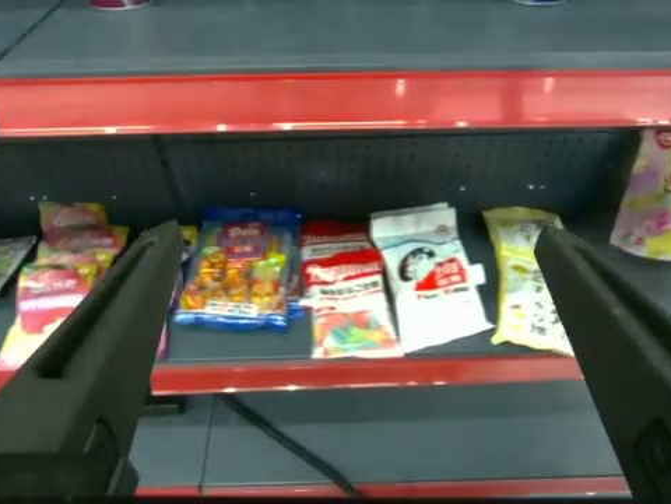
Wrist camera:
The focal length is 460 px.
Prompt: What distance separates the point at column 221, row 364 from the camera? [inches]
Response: It's 23.9 in away.

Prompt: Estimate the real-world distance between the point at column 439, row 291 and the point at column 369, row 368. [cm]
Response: Somewhere around 15.0 cm.

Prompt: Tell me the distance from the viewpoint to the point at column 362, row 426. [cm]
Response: About 94.5 cm.

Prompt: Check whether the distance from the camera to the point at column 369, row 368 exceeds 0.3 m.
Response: yes

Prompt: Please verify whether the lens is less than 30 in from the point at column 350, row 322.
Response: yes

